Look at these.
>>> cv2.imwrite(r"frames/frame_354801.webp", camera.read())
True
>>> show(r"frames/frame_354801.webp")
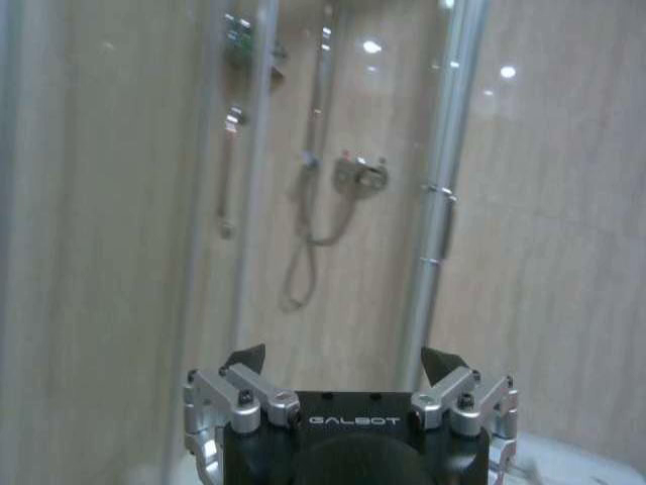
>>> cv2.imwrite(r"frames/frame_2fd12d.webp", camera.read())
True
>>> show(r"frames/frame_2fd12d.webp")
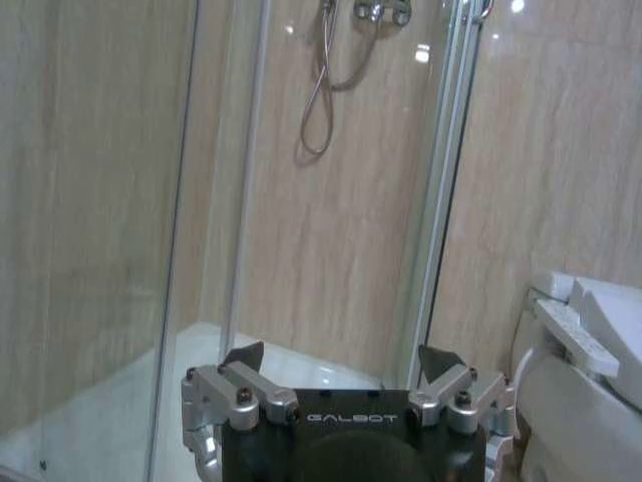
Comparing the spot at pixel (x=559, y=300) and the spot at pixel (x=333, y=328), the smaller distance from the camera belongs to the spot at pixel (x=559, y=300).
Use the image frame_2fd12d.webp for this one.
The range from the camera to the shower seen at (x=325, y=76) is 128.6 cm.
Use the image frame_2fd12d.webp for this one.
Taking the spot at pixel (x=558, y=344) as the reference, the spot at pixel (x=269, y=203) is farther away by 35.4 cm.
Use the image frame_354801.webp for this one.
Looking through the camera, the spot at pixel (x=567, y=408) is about 129.1 cm away.
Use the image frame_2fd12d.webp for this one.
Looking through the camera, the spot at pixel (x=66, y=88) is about 61.8 cm away.
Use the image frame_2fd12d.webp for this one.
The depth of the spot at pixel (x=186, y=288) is 61.7 cm.
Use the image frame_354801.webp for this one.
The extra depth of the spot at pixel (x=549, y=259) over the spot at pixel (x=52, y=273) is 55.5 cm.
